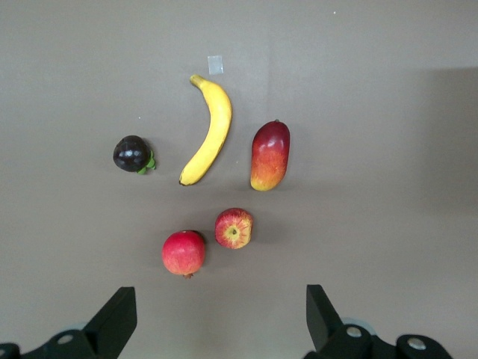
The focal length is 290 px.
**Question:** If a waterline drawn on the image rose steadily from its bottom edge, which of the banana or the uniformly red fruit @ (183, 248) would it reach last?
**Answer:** the banana

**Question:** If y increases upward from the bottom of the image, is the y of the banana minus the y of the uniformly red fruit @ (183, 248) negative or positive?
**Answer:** positive

